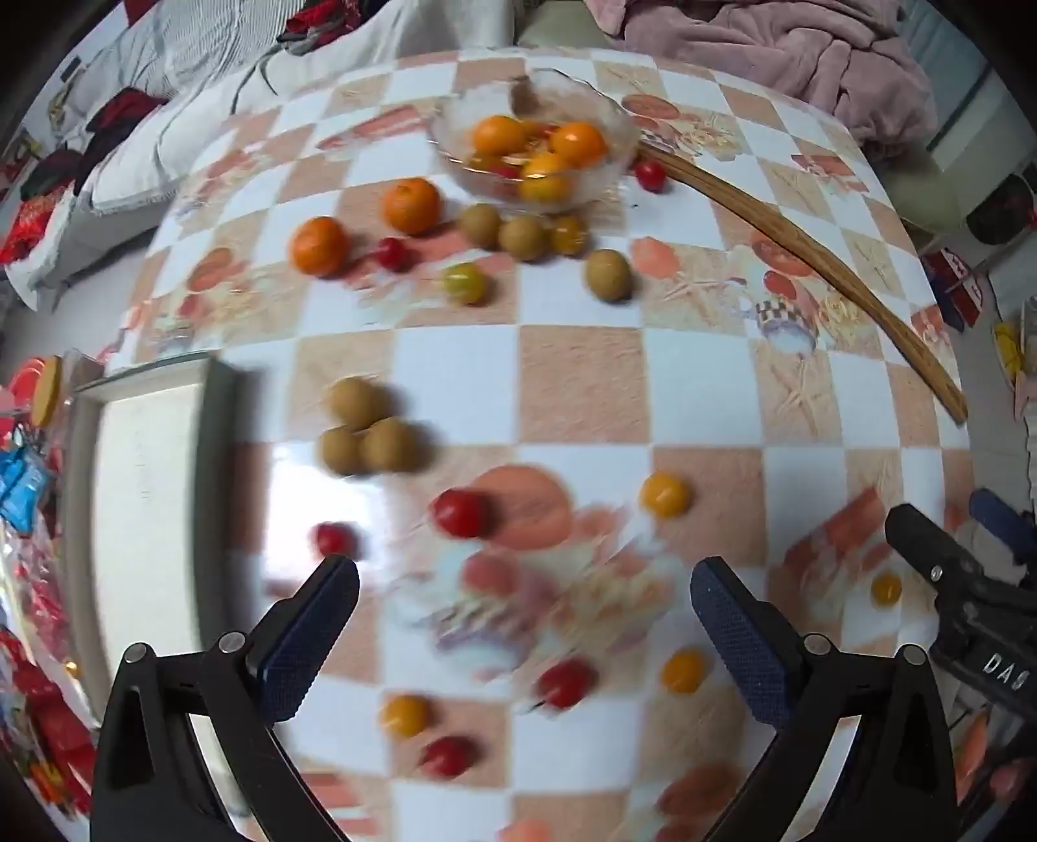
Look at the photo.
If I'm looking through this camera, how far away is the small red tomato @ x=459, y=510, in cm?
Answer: About 15.3 cm
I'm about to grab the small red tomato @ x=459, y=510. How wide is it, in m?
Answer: About 0.022 m
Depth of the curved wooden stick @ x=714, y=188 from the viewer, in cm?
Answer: About 22.9 cm
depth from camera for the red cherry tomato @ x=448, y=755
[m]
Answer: About 0.123 m
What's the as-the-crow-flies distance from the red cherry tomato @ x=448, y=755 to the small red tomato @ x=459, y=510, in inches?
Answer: About 4.1 in
